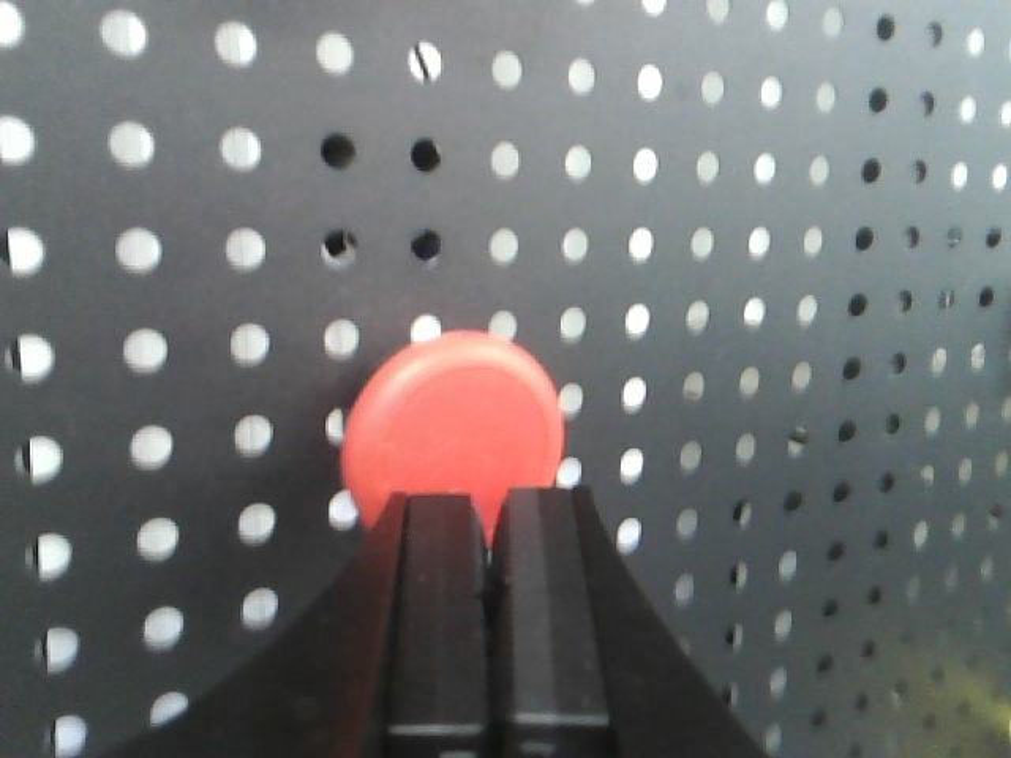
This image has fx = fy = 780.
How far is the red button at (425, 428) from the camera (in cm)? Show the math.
True span ≈ 4.1 cm
Edge pixels: (348, 417), (563, 448)
Apparent span = sqrt((563 - 348)^2 + (448 - 417)^2) = 217 px
Depth = focal length * true span / apparent span = 780 * 4.1 / 217 = 14.7 cm
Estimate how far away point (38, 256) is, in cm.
13.0
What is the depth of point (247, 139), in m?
0.140
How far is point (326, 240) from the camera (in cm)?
15.0
